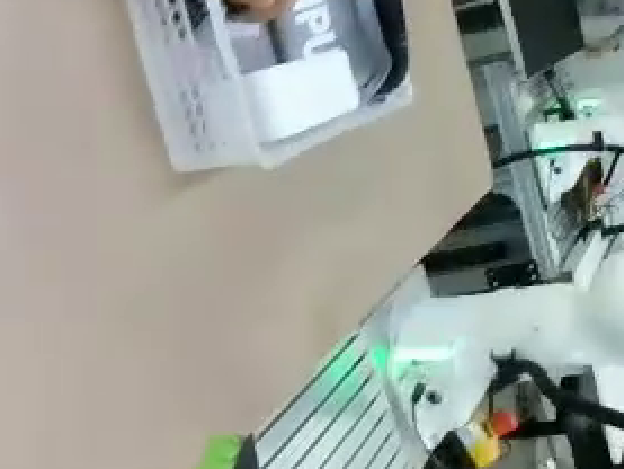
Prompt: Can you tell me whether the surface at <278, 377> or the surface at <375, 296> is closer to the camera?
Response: Going with the surface at <278, 377>.

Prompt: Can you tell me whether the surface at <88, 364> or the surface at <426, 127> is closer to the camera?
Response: Going with the surface at <88, 364>.

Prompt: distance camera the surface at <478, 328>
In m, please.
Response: Approximately 1.035 meters.

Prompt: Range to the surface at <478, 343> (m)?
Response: Roughly 1.034 meters.

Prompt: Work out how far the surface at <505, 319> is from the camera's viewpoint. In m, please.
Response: Its depth is about 1.023 meters.

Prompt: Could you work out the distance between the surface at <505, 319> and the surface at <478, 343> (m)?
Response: Straight line: 0.048 meters.

